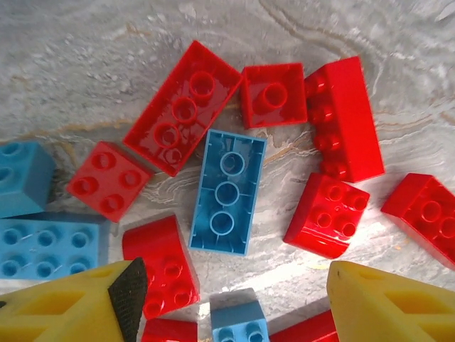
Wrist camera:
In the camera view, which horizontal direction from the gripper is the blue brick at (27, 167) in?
Left.
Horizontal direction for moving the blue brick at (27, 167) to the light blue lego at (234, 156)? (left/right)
Right.
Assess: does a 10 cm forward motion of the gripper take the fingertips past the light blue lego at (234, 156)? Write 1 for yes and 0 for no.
1
